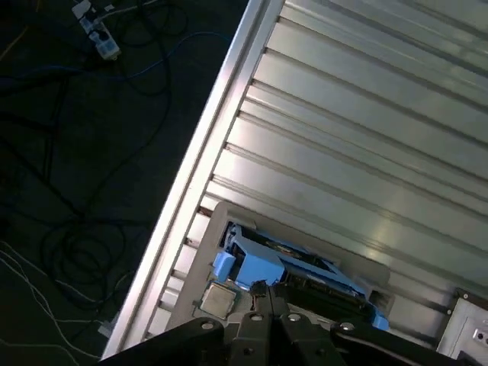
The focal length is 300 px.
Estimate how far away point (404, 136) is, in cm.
35.2
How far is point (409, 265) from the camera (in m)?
0.354
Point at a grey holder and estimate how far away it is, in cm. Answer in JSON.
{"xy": [219, 213], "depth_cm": 34.2}
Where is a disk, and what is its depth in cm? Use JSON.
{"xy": [305, 274], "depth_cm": 20.3}
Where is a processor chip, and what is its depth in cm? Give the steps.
Location: (216, 300)
Endpoints: (204, 293), (231, 306)
Apparent size = √((231 − 204)² + (306 − 293)²) = 30 px
True size ≈ 3.4 cm
Distance = focal length × true size / apparent size = 300 × 3.4 / 30 = 34.0 cm
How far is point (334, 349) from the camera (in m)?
0.089
